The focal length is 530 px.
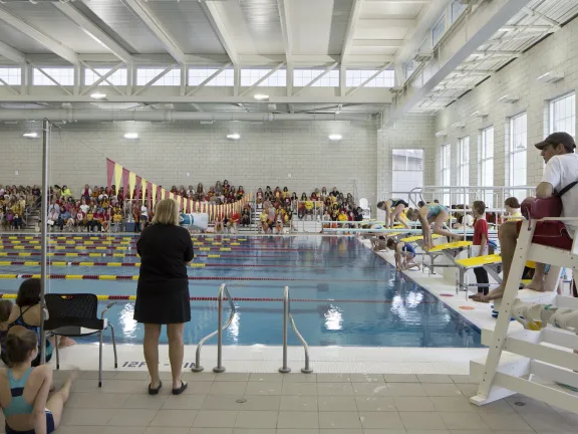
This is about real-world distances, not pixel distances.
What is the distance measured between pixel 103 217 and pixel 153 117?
4.46m

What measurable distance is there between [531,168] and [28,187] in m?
19.2

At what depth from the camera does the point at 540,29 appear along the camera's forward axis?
12.0 m

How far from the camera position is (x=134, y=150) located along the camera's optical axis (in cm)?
2339

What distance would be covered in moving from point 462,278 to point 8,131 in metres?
21.8

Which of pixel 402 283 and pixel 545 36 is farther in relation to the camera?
pixel 545 36

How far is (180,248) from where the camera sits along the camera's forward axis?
139 inches

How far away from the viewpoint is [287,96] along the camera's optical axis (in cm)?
1762

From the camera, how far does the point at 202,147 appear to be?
23308 mm

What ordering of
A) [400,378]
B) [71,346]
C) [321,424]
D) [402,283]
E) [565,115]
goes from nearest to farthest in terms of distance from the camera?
[321,424] < [400,378] < [71,346] < [402,283] < [565,115]

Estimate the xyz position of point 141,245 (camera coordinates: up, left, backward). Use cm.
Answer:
(-19, 98, -356)

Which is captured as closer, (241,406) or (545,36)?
(241,406)

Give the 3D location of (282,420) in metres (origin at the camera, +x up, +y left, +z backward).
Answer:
(-1.16, 0.04, -3.02)

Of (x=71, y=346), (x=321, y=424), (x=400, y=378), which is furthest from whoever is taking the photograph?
(x=71, y=346)

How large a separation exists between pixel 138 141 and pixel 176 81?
15.4ft

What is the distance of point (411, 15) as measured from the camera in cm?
1403

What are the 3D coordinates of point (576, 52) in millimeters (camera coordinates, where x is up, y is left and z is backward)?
(3573, -6261, -11310)

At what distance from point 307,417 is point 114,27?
600 inches

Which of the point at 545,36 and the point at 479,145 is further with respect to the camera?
the point at 479,145

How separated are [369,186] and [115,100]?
36.5 feet

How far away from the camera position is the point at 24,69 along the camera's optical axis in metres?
18.9

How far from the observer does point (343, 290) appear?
8117mm

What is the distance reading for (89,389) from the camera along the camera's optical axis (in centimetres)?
355
